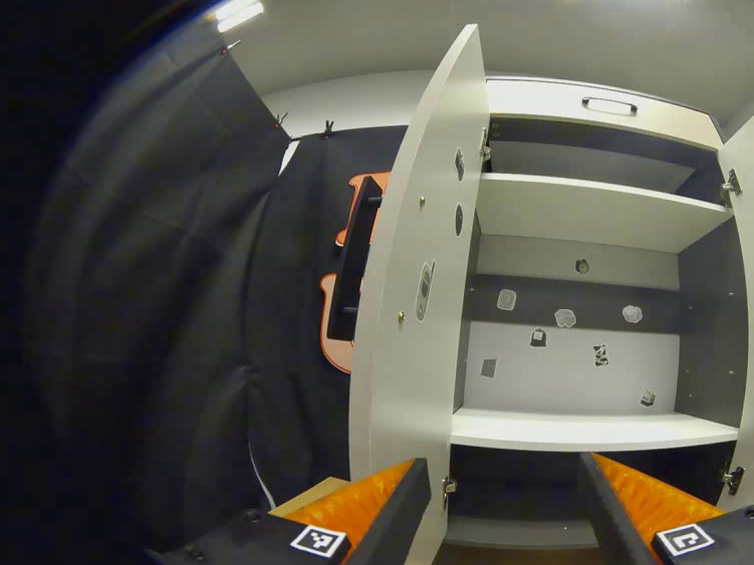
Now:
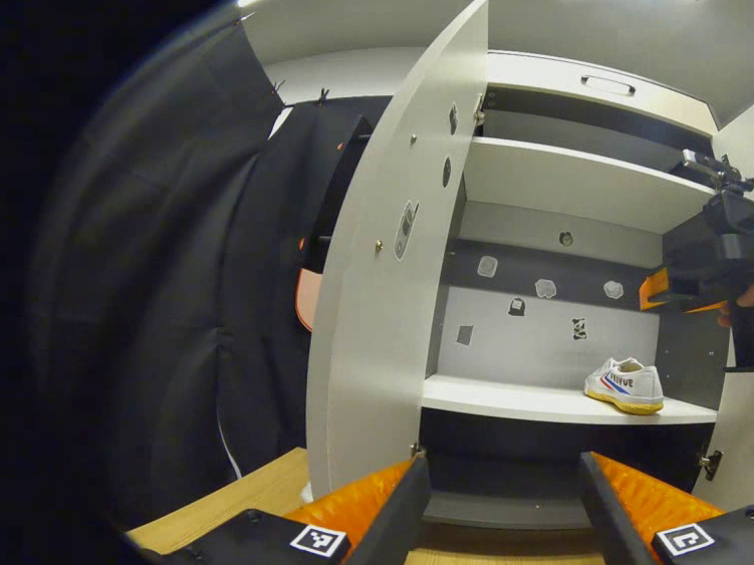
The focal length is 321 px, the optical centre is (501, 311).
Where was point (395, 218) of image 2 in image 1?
[414, 283]
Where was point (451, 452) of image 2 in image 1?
[480, 481]
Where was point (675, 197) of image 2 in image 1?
[686, 217]
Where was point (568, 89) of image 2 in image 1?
[571, 115]
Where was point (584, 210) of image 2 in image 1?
[598, 236]
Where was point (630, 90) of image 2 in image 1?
[631, 109]
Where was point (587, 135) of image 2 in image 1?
[594, 160]
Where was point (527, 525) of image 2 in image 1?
[556, 548]
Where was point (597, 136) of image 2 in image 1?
[604, 160]
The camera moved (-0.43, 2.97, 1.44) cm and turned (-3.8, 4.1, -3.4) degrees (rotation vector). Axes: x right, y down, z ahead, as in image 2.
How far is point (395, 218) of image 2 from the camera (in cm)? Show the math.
In image 1: (414, 283)
Lens distortion: too large to triangulate
Depth ≈ 20.4 cm
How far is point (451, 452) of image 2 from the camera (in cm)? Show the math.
In image 1: (480, 481)
Lens distortion: too large to triangulate
Depth ≈ 60.2 cm
